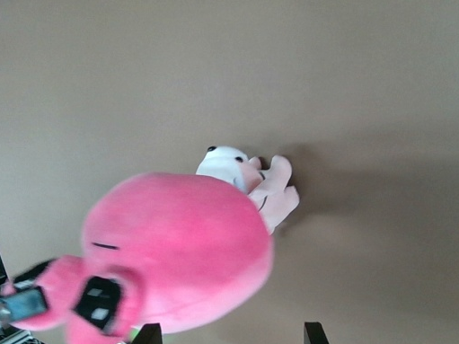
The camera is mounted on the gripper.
Q: Looking down the gripper's axis, how far ahead of the tips is the pink toy at column 181, row 253 in centimeters?
A: 12.3 centimetres
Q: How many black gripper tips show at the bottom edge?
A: Two tips.
Q: Looking at the wrist camera feed, what's the up/down separation between the pink toy at column 181, row 253 and the gripper's pointing line in centimeters?
A: 1.0 centimetres up
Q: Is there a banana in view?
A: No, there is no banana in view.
Q: How far do I shift left or right to line up with the pink toy at column 181, row 253 in centimeters?
A: 4.8 centimetres left
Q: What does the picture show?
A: A big bright pink plush toy sits in front of smaller white and pale pink plush toys on a plain greyish-beige surface, with black and grey device parts at the left.
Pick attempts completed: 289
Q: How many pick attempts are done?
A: 289 pick attempts have been completed.
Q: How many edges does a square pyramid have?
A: A square pyramid has eight edges.
